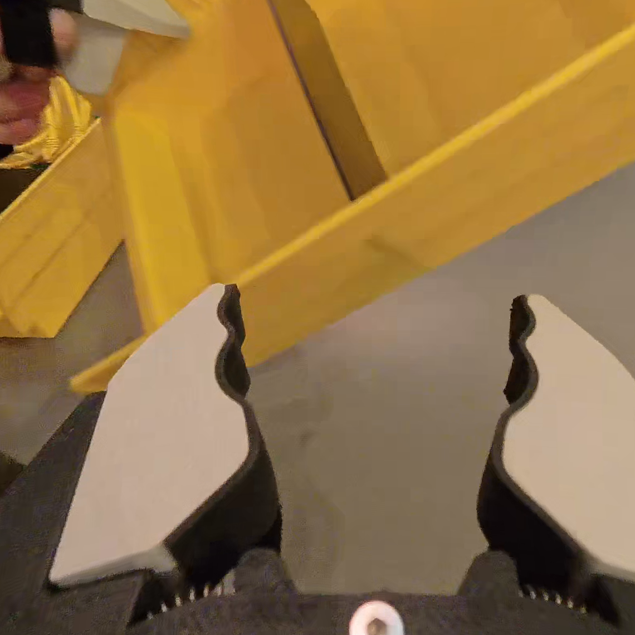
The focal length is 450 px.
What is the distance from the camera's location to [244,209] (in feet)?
0.895

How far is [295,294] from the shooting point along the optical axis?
0.178m

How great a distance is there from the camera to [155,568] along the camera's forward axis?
0.062 meters

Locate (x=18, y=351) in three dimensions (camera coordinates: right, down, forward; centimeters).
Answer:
(-23.5, 2.8, 40.0)

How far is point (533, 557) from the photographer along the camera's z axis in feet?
0.209

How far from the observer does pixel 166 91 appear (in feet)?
0.977

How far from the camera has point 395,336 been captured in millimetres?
343

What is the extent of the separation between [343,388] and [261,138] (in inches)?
6.80

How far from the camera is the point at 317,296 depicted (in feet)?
0.608

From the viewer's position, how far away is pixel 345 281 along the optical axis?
182 millimetres

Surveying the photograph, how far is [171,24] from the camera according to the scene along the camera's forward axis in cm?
26.3

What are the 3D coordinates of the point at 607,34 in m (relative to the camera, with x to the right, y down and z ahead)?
(0.127, -0.122, 0.180)

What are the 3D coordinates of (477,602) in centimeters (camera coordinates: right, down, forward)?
(1.9, 3.3, 4.9)

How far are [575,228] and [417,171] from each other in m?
0.332
